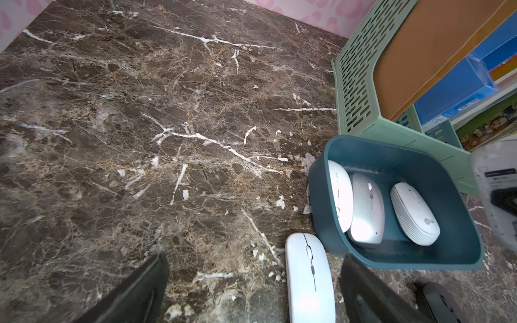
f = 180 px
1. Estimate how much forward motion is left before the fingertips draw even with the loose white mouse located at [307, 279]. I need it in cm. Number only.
6.8
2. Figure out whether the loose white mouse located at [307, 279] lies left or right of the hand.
right
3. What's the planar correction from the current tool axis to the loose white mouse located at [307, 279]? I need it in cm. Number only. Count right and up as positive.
6.4, -12.3
